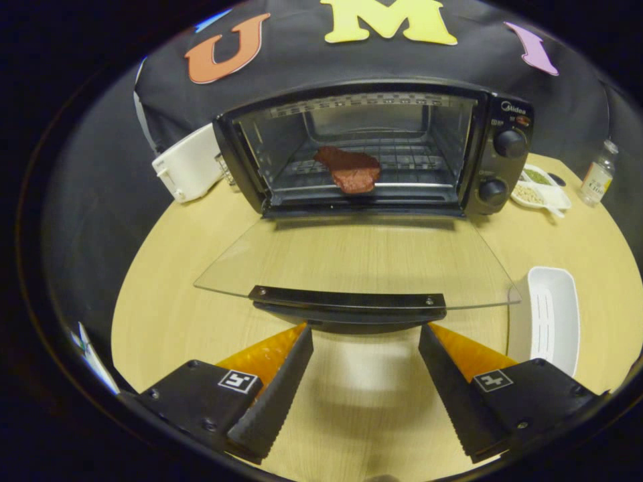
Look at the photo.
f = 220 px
Locate the seasoning dish and estimate the distance from the camera (cm). -> (x=539, y=187), 21.5 centimetres
What's the camera depth reading for the spot at (x=380, y=250)? -> Approximately 23.8 centimetres.
I need the actual distance from the meat at (x=349, y=169) to the spot at (x=203, y=346), not the on-screen one. -> My estimate is 30.4 centimetres.
20 centimetres: is the spot at (x=406, y=228) farther than that from the camera? Reply YES or NO. -> YES
Which of the spot at (x=335, y=284) and the toaster oven at (x=374, y=147) is the camera farther from? -> Farther: the toaster oven at (x=374, y=147)
